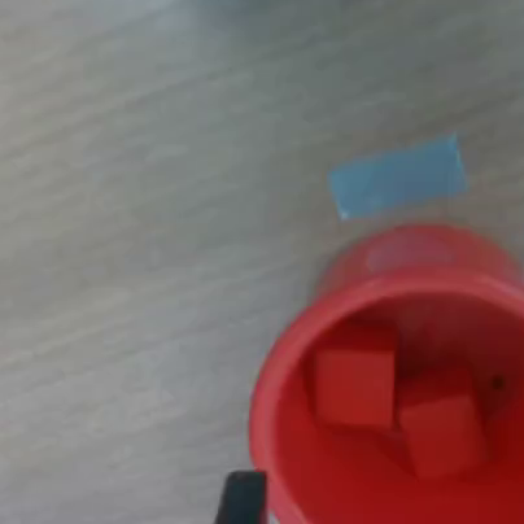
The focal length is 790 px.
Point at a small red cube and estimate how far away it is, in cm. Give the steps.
Location: (356, 358)
Endpoints: (352, 426), (357, 325)
Apparent span = √((357 − 352)² + (426 − 325)²) = 101 px
True span ≈ 3.3 cm
Depth = focal length × true span / apparent span = 790 × 3.3 / 101 = 25.8 cm
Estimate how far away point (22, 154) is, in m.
0.27
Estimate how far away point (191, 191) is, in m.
0.27
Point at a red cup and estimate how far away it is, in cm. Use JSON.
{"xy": [523, 485], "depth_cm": 23.6}
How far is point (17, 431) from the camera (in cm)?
30.1
